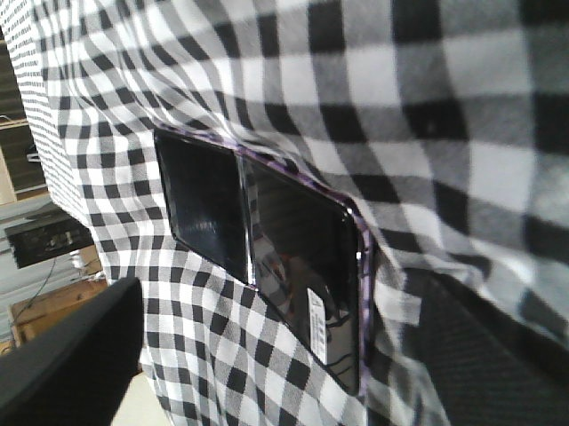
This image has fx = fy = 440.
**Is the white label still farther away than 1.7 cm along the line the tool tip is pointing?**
yes

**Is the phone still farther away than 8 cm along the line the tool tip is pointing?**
no

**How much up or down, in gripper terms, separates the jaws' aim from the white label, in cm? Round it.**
3 cm down

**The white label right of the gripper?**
yes

